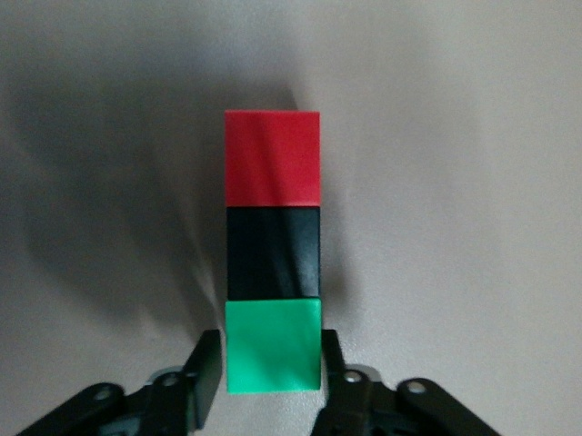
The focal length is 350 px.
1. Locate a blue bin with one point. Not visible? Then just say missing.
missing
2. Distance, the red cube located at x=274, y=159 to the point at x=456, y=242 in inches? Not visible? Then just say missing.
Roughly 4.1 inches in a straight line.
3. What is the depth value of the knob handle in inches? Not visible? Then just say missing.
missing
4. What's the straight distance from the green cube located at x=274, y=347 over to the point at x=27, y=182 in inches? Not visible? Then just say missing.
That's roughly 5.1 inches.
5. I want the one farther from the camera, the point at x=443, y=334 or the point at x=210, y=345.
The point at x=443, y=334 is the more distant one.
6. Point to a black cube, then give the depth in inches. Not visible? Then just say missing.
x=274, y=253, 5.0 inches
